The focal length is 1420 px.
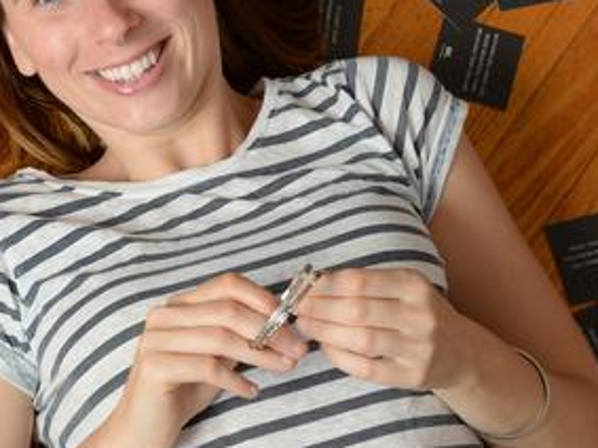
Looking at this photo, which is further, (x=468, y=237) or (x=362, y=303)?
(x=468, y=237)

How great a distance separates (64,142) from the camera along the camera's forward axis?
1821 millimetres

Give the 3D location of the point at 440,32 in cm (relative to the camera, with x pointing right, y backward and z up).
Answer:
(21, -213, 28)

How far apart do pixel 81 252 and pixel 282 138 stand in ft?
0.96

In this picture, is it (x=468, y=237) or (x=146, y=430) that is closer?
(x=146, y=430)

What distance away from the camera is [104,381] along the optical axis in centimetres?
153

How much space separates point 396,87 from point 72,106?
407 mm

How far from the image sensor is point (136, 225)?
1642 mm

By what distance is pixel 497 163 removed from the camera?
2108 millimetres

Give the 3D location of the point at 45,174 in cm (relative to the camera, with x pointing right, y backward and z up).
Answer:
(-31, -171, 6)

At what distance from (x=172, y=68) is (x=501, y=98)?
0.69m

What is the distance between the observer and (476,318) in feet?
5.84

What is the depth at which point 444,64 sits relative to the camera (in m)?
2.12

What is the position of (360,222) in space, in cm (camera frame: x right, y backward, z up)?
(7, -161, 0)

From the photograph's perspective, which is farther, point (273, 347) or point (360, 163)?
point (360, 163)

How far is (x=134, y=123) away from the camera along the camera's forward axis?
1601 millimetres

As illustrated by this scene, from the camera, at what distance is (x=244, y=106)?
5.99 ft

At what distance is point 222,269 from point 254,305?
0.22 m

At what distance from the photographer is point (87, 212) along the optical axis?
5.43ft

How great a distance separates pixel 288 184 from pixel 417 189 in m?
0.18

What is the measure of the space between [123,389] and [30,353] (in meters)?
0.16
